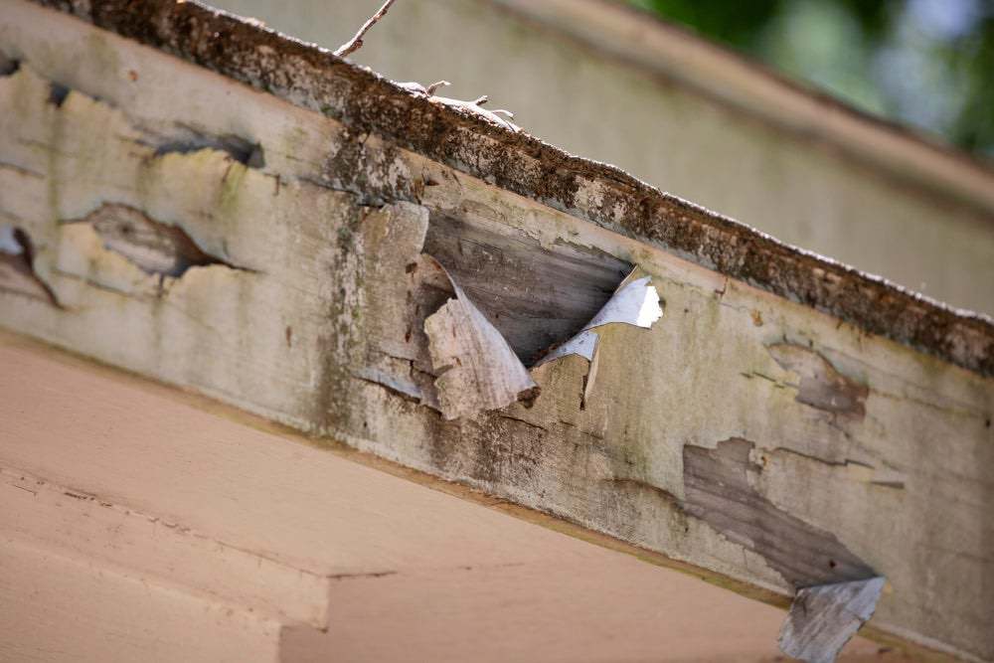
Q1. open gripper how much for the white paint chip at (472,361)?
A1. 1.9 inches or so.

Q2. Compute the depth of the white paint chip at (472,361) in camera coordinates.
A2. Close to 43.6 inches.

